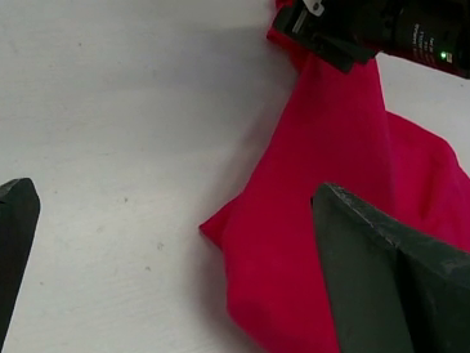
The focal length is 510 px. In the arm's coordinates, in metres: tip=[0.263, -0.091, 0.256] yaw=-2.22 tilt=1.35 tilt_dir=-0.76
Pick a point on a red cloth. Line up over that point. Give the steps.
Red cloth: at (338, 137)
Going straight down, the gripper lands at: (35, 293)
Error right in the picture ~ 0.234 m
Error up in the picture ~ 0.143 m
Picture right, in the arm's axes = (cos(yaw), sin(yaw)) = (cos(-2.22), sin(-2.22)) = (-0.605, -0.797)
Picture up, in the arm's axes = (-sin(yaw), cos(yaw)) = (0.797, -0.605)
Move = error right * picture right + error up * picture up = 0.234 * (-0.605, -0.797) + 0.143 * (0.797, -0.605) = (-0.028, -0.273) m
Target = tip + move = (0.263, -0.091) + (-0.028, -0.273) = (0.235, -0.364) m
Length of the move = sqrt((-0.028)**2 + (-0.273)**2) = 0.274 m
Lined up to begin with (within 0.02 m)? 0.274 >= 0.02, so no
